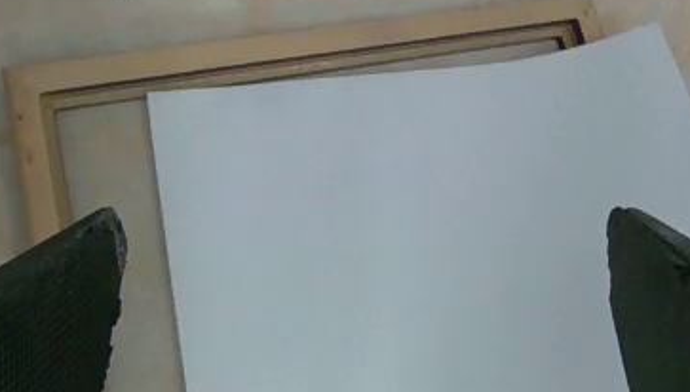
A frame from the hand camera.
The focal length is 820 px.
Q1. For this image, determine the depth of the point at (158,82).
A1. 424 millimeters

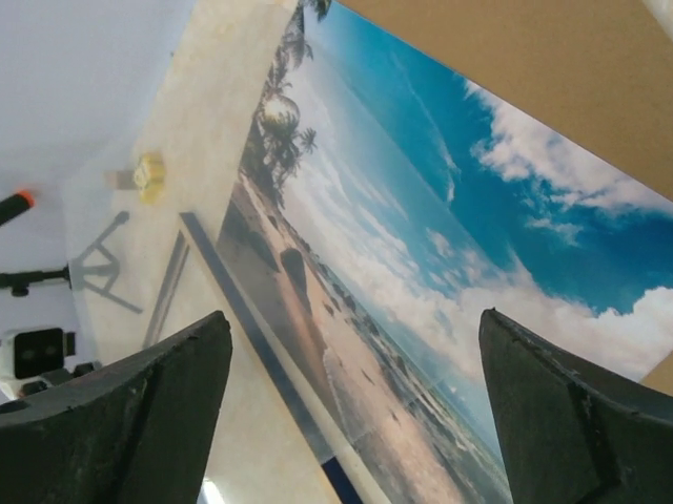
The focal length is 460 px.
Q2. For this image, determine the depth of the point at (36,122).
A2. 673 millimeters

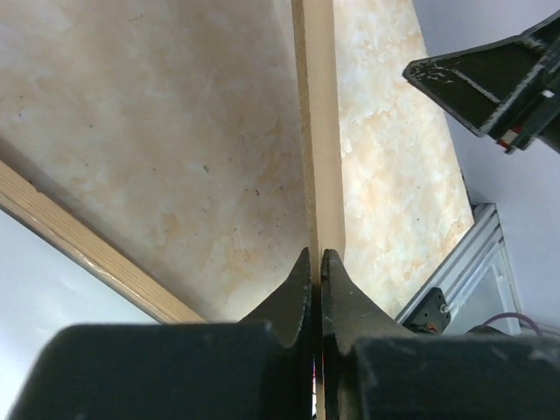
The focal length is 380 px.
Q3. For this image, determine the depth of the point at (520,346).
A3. 31 millimeters

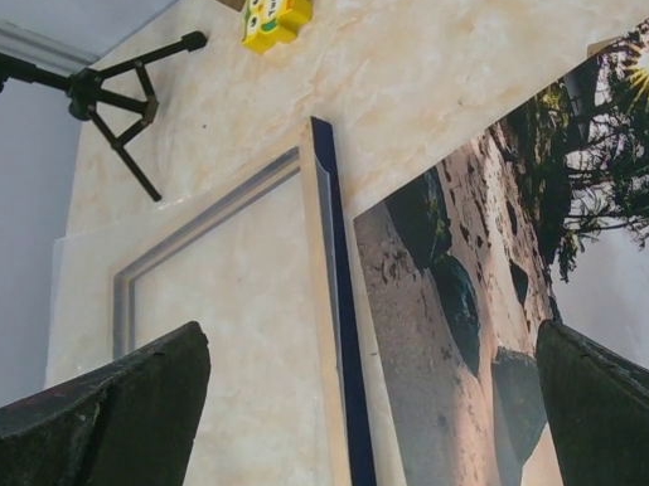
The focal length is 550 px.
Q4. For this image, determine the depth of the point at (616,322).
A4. 210 millimeters

